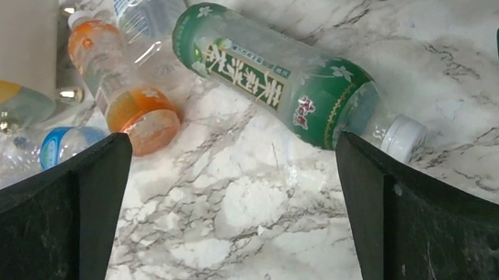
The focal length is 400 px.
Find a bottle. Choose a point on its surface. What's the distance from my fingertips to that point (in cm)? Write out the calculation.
Where the fingertips would meet: pixel (230, 141), depth ≈ 14.9 cm
Bottle: pixel (312, 88), depth ≈ 25.6 cm
Ahead = object depth − fingertip depth = 25.6 − 14.9 = 10.7 cm
Right of the fingertips ≈ 4.8 cm
Down from the fingertips ≈ -2.0 cm
Total distance = √(ahead² + right² + down²) = √(10.7² + 4.8² + (-2.0)²) = 11.9 cm
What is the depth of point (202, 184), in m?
0.382
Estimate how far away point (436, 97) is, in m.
0.271
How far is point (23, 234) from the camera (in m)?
0.078
